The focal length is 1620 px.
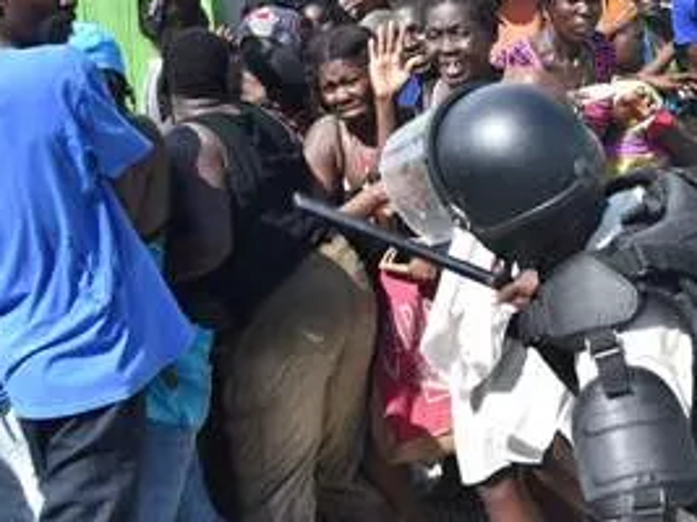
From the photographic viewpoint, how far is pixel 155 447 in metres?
3.62

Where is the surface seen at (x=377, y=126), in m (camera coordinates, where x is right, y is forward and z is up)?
(0.08, 4.43, 0.37)

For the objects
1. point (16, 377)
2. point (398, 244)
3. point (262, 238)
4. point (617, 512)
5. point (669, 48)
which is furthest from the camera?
point (669, 48)

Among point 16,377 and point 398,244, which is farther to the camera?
point 16,377

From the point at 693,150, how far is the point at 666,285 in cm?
230

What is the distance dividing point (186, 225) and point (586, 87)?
4.51 feet

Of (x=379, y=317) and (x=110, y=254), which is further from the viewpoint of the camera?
(x=379, y=317)

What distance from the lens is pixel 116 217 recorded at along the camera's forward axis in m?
3.35

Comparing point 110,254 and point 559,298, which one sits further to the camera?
point 110,254

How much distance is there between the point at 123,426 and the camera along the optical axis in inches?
132

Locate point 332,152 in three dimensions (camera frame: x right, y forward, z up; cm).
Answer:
(-4, 429, 29)

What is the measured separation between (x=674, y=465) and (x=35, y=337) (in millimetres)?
1546

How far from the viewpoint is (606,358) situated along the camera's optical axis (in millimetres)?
2240

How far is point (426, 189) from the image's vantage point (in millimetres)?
2918

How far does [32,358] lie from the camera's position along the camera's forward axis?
10.8ft

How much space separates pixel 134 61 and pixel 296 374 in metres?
2.43

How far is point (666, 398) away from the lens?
7.35 ft

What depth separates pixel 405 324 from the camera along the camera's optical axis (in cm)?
434

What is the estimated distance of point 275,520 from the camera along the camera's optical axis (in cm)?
394

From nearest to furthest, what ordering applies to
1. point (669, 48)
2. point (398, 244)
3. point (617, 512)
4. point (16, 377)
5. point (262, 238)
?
point (617, 512) → point (398, 244) → point (16, 377) → point (262, 238) → point (669, 48)

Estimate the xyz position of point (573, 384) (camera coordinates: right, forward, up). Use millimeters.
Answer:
(346, 2487, -191)

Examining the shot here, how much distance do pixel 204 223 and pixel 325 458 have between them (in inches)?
31.4

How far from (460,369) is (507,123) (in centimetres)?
146
